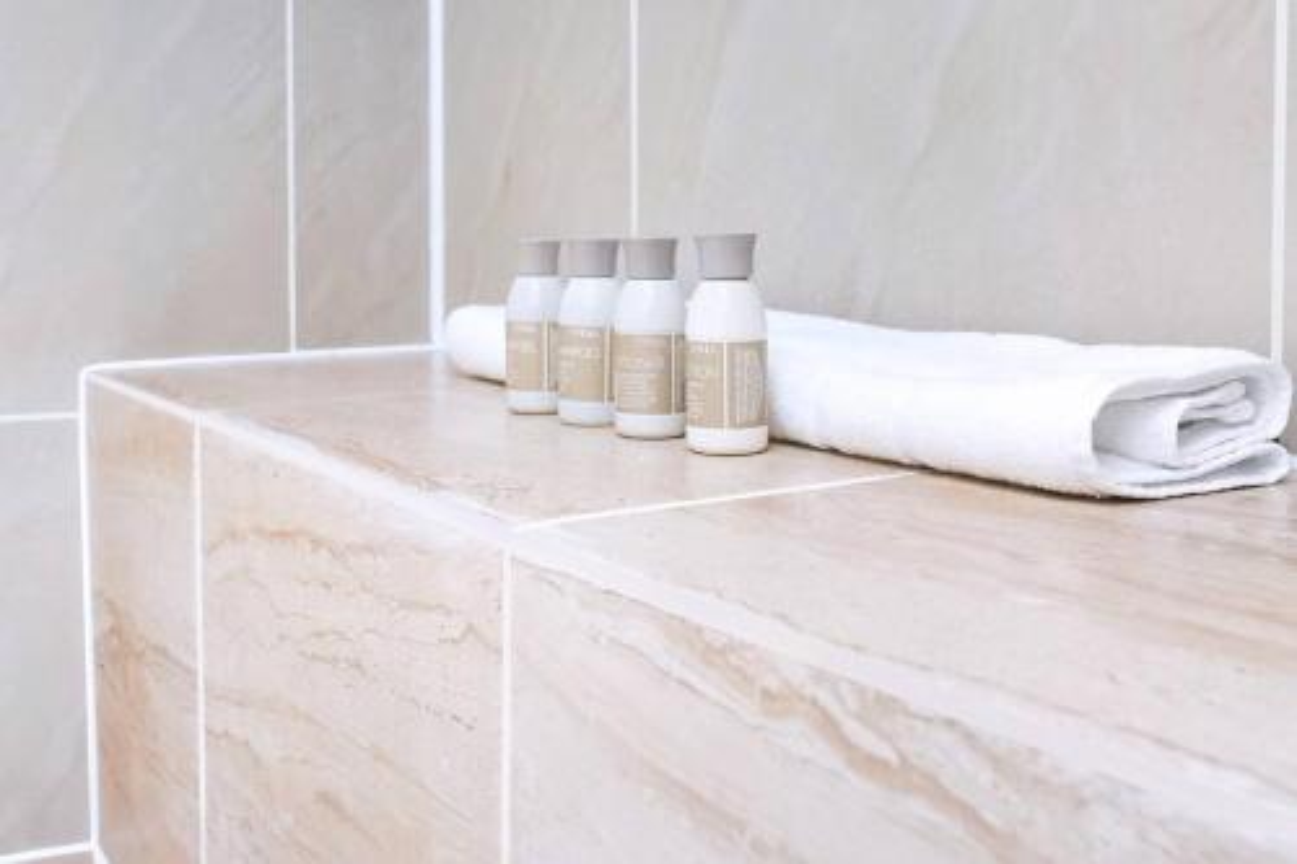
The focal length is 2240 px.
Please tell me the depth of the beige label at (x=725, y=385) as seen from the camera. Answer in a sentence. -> Measured from the camera, the beige label at (x=725, y=385) is 95.1 centimetres away.
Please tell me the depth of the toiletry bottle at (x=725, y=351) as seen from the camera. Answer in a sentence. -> Measured from the camera, the toiletry bottle at (x=725, y=351) is 95.2 centimetres away.
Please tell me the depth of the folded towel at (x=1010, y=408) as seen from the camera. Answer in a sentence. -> Measured from the camera, the folded towel at (x=1010, y=408) is 86.8 centimetres away.
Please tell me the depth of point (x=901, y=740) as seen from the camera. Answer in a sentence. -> Measured from the camera, point (x=901, y=740) is 65.8 centimetres away.
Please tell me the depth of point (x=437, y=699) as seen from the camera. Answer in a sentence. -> Measured from the camera, point (x=437, y=699) is 86.5 centimetres away.
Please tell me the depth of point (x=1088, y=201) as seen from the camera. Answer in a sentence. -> Measured from the camera, point (x=1088, y=201) is 99.4 centimetres away.
